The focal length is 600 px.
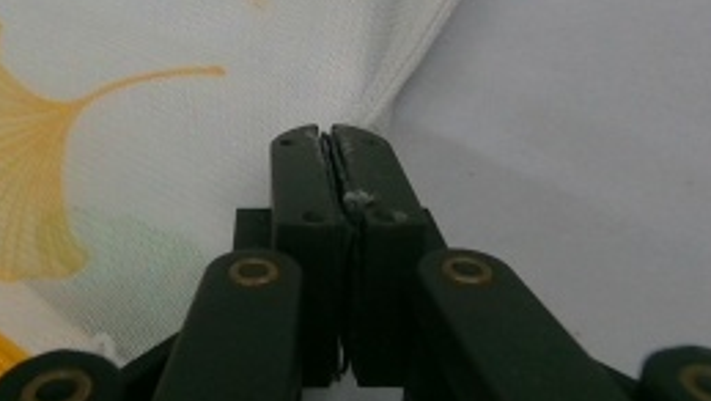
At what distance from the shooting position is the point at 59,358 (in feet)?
0.191

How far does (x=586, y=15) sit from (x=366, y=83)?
53 mm

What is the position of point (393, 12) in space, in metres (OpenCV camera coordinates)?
(0.007, -0.035, 0.111)

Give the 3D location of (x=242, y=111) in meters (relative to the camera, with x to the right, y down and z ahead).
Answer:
(-0.021, -0.017, 0.109)

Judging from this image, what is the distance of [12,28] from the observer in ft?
0.414

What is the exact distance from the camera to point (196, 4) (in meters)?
0.129

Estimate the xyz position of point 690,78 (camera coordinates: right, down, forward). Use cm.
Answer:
(6.6, -2.4, 12.4)

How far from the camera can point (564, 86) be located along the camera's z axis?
12.4 cm

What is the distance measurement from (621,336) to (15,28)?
14.0 cm

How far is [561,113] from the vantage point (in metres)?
0.123

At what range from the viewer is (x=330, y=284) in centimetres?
7.9

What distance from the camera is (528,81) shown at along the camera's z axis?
0.408 ft

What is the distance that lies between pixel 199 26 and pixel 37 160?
45mm

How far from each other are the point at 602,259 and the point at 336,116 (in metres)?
0.056

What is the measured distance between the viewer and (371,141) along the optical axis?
0.318 feet

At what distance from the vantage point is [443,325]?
6.7 centimetres

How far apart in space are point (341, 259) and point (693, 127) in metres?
0.082

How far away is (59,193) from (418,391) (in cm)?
8.3
